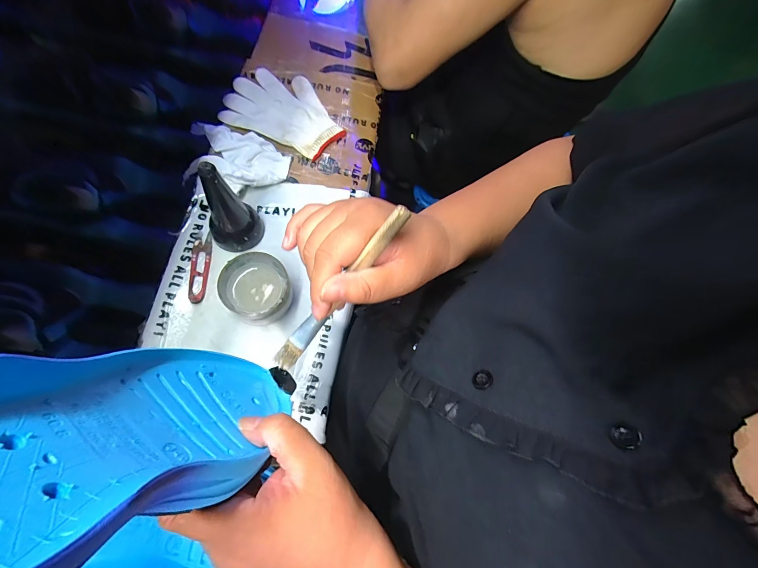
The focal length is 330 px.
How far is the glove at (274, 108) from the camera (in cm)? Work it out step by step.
Edges: (232, 85), (345, 133)
True size: about 20.6 cm
Size in the image = sqrt((345 - 232)^2 + (133 - 85)^2) = 123 px
Depth = focal length * true size / size in the image = 330 * 20.6 / 123 = 55.3 cm
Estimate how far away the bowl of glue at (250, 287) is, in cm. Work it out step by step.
Edges: (216, 287), (291, 287)
True size: about 9.5 cm
Size in the image = 291 - 216 = 75 px
Depth = focal length * true size / size in the image = 330 * 9.5 / 75 = 41.8 cm
